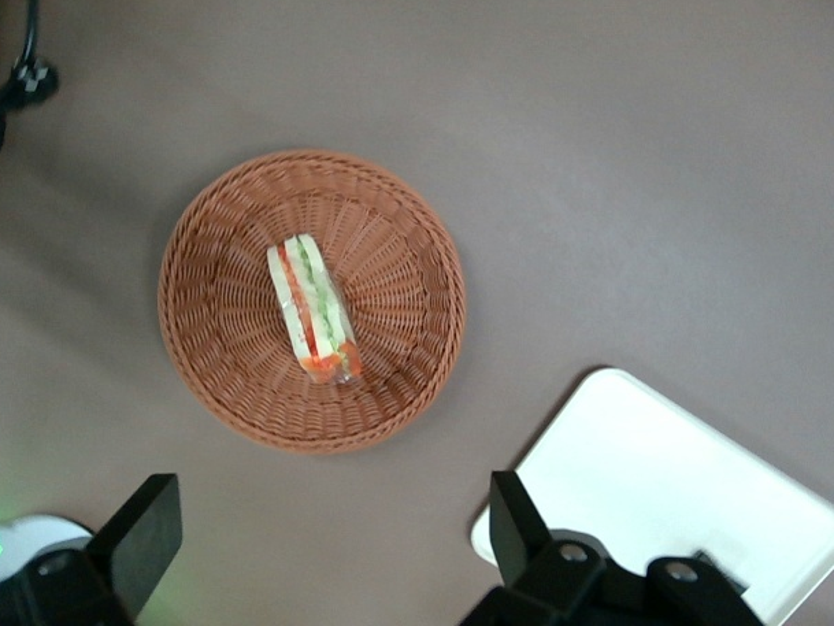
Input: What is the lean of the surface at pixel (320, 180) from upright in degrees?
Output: 32 deg
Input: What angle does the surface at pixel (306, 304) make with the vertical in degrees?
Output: 36 deg
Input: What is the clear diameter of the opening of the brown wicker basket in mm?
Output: 272 millimeters
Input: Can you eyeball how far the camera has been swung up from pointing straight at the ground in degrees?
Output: 12 deg
